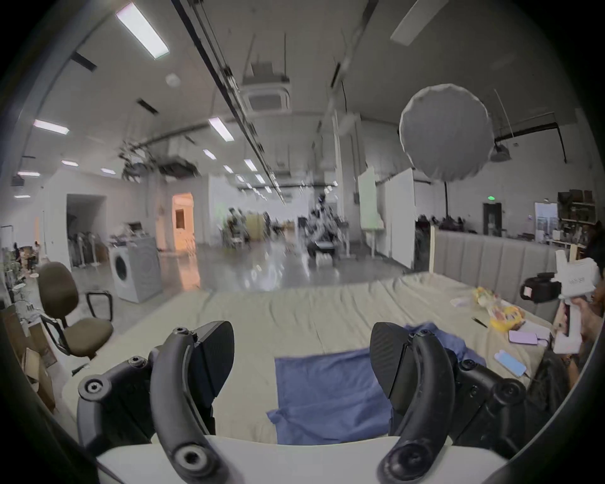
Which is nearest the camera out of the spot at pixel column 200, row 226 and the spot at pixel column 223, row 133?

spot at pixel column 223, row 133

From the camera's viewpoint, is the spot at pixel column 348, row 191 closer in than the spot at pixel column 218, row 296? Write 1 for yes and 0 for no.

0

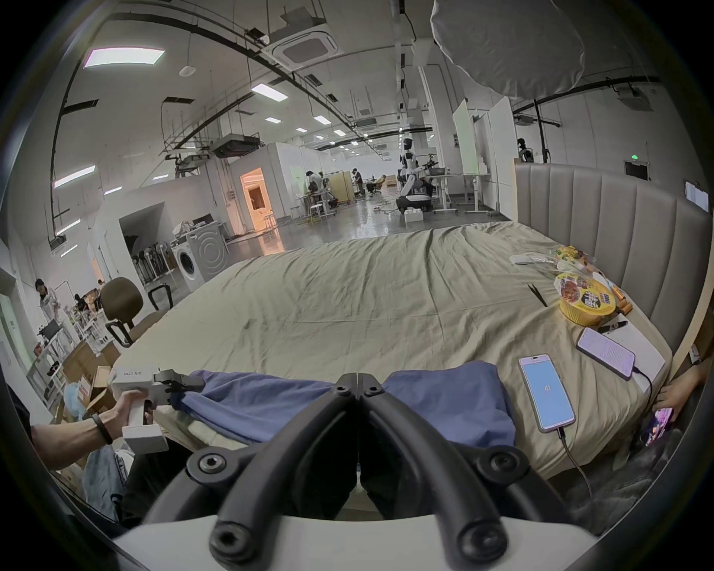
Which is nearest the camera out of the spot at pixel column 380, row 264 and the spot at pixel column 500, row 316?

spot at pixel column 500, row 316

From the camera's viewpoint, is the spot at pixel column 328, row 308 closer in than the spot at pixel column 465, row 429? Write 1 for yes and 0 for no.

0

